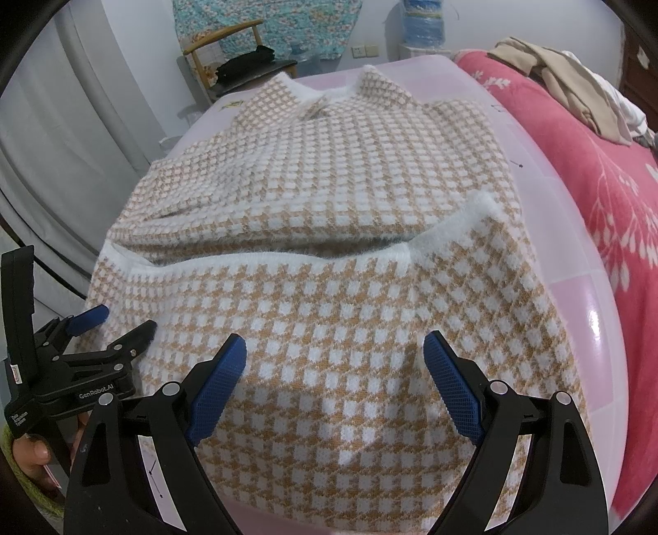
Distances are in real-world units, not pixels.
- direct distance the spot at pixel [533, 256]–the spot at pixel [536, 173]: 116 millimeters
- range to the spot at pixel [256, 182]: 181 millimeters
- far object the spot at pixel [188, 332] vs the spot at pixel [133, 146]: the spot at pixel [133, 146]
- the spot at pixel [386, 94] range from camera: 244 millimeters
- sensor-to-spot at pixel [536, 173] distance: 168 millimeters
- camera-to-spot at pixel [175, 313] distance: 140 millimeters
